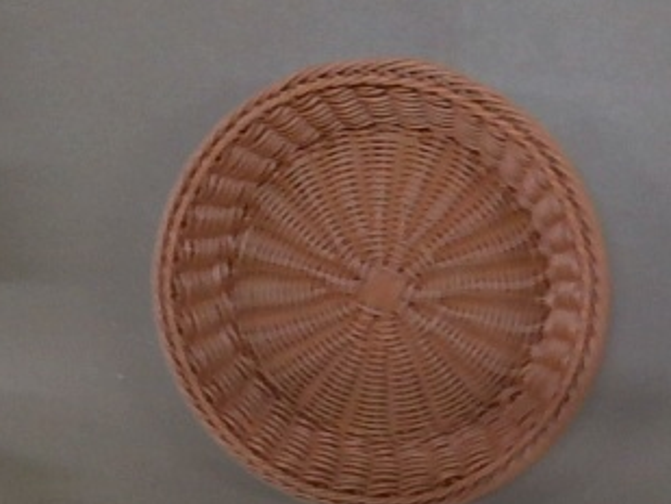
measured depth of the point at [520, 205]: 21.7 in.
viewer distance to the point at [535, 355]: 21.6 in.
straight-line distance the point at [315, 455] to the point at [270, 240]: 6.0 in.
